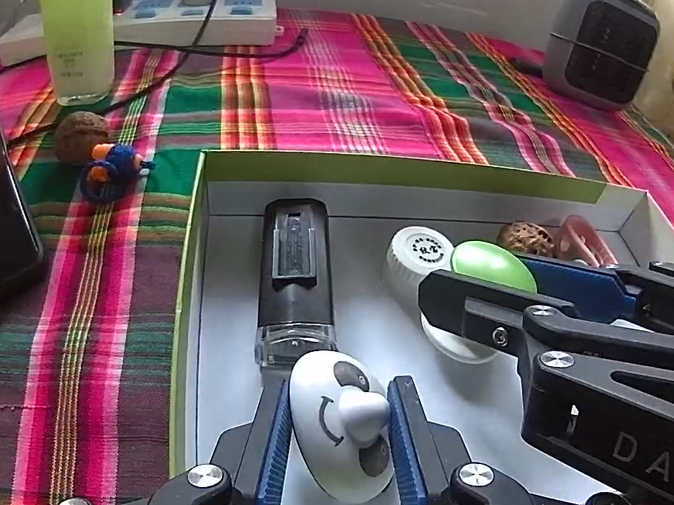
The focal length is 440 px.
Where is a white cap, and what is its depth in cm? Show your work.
Pixel: (419, 252)
Endpoints: (391, 287), (438, 232)
Apparent span = √((438 − 391)² + (287 − 232)²) = 72 px
Physical span ≈ 3.0 cm
Distance = focal length × physical span / apparent span = 440 × 3.0 / 72 = 18.3 cm
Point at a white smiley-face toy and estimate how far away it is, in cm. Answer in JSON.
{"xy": [339, 411], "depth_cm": 11.1}
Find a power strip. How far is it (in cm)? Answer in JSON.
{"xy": [239, 21], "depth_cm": 30.9}
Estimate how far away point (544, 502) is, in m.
0.072
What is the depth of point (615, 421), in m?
0.063
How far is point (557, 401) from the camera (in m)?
0.075
